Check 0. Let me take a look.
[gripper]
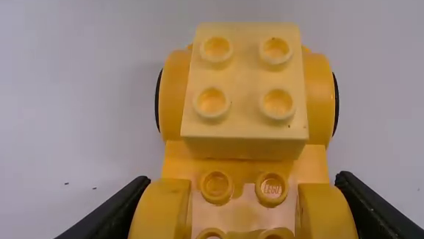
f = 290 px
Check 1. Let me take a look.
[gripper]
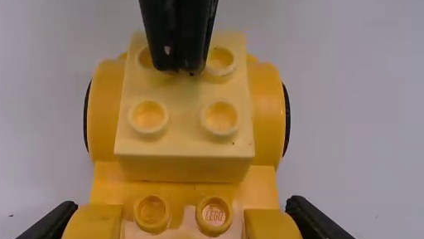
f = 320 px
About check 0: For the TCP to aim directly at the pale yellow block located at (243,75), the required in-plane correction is 0.0 inches to the left and 1.6 inches up.
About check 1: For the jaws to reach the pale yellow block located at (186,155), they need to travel 0.0 inches to the right, 1.1 inches up and 0.4 inches back.
